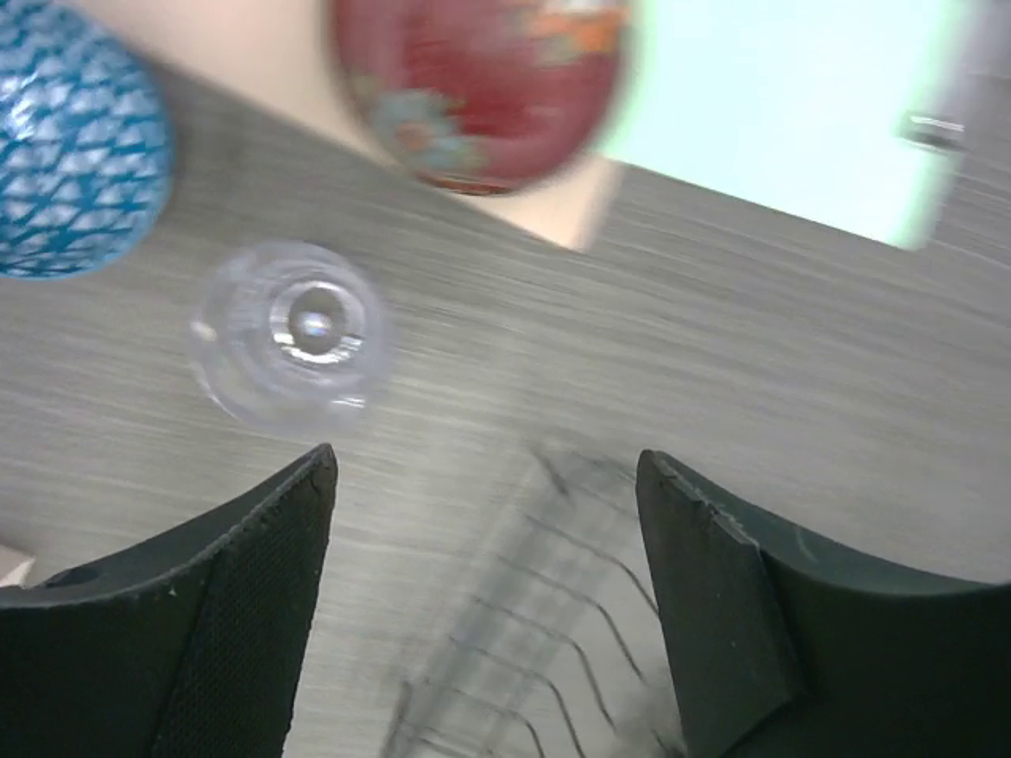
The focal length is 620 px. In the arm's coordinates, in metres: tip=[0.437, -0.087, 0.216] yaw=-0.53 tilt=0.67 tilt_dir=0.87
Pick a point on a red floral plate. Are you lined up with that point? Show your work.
Red floral plate: pixel (482, 81)
Going straight down, the gripper lands at: (446, 334)
Offset right in the image: about 0.020 m
Offset up in the image: about 0.134 m
Image right, in the arm's axes = (cos(yaw), sin(yaw)) = (cos(-0.53), sin(-0.53)) = (0.863, -0.506)
Image up, in the arm's axes = (-sin(yaw), cos(yaw)) = (0.506, 0.863)
Move = offset right * image right + offset up * image up = 0.020 * (0.863, -0.506) + 0.134 * (0.506, 0.863) = (0.085, 0.106) m
Target = tip + move = (0.437, -0.087) + (0.085, 0.106) = (0.522, 0.019) m
Length of the move = sqrt(0.085^2 + 0.106^2) = 0.136 m
Lined up (within 0.02 m)? 0.136 >= 0.02, so no
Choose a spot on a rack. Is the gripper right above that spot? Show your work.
Rack: pixel (553, 634)
Going straight down, the gripper lands at: (446, 334)
Offset right in the image: about 0.067 m
Offset up in the image: about -0.201 m
Image right, in the arm's axes = (cos(yaw), sin(yaw)) = (cos(-0.53), sin(-0.53)) = (0.863, -0.506)
Image up, in the arm's axes = (-sin(yaw), cos(yaw)) = (0.506, 0.863)
Move = offset right * image right + offset up * image up = 0.067 * (0.863, -0.506) + (-0.201) * (0.506, 0.863) = (-0.044, -0.207) m
Target = tip + move = (0.437, -0.087) + (-0.044, -0.207) = (0.393, -0.294) m
Length of the move = sqrt((-0.044)^2 + (-0.207)^2) = 0.212 m
Lined up (within 0.02 m)? 0.212 >= 0.02, so no
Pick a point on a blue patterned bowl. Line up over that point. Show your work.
Blue patterned bowl: pixel (71, 142)
Going straight down, the gripper lands at: (446, 334)
Offset right in the image: about -0.160 m
Offset up in the image: about 0.093 m
Image right, in the arm's axes = (cos(yaw), sin(yaw)) = (cos(-0.53), sin(-0.53)) = (0.863, -0.506)
Image up, in the arm's axes = (-sin(yaw), cos(yaw)) = (0.506, 0.863)
Move = offset right * image right + offset up * image up = -0.160 * (0.863, -0.506) + 0.093 * (0.506, 0.863) = (-0.091, 0.161) m
Target = tip + move = (0.437, -0.087) + (-0.091, 0.161) = (0.346, 0.074) m
Length of the move = sqrt((-0.091)^2 + 0.161^2) = 0.185 m
Already lined up (within 0.02 m)? 0.185 >= 0.02, so no
